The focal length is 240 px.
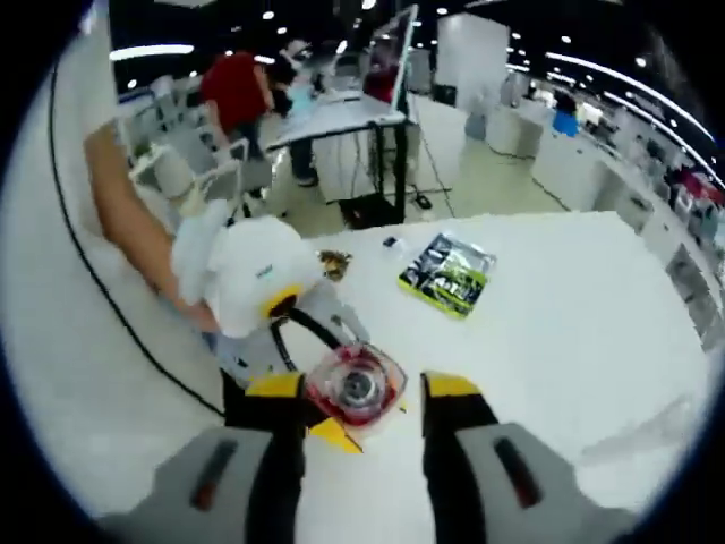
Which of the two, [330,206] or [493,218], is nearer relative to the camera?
[493,218]

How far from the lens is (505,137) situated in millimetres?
2537

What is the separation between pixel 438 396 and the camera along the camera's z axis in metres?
0.076

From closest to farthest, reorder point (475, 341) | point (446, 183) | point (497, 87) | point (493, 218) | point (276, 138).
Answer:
point (475, 341) → point (276, 138) → point (493, 218) → point (446, 183) → point (497, 87)

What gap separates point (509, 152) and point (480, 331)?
3.590 meters

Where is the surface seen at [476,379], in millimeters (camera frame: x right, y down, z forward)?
(130, 127, 231)

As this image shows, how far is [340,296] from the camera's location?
33.2cm

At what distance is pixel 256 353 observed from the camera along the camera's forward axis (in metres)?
0.149

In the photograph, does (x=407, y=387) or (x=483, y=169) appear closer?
(x=407, y=387)

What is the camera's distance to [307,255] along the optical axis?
0.399 feet

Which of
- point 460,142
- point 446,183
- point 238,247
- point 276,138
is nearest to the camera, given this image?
point 238,247

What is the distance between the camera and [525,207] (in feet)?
5.724

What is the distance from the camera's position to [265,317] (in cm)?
11.8

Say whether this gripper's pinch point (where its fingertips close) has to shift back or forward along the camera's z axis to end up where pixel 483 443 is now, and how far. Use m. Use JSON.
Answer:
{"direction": "back", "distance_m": 0.084}

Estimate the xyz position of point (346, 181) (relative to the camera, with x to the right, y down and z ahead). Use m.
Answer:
(-0.141, -0.686, 1.772)

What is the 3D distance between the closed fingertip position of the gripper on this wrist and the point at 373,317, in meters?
0.176

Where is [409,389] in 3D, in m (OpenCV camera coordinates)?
(0.050, 0.132, 0.234)

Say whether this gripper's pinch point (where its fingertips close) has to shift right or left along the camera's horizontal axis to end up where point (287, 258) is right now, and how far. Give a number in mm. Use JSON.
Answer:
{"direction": "left", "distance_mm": 49}

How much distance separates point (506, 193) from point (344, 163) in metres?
1.550

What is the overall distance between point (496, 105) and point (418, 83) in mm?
2319

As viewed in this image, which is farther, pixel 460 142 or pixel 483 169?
pixel 483 169

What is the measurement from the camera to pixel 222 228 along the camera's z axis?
11.0 cm

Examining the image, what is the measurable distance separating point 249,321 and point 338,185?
181.5 centimetres

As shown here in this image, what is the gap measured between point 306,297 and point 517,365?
0.853 ft

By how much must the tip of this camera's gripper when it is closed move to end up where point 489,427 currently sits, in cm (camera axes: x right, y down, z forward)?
(2.5, -0.9, -7.7)

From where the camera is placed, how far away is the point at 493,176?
2.167 meters

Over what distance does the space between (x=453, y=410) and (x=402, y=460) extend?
0.601 ft
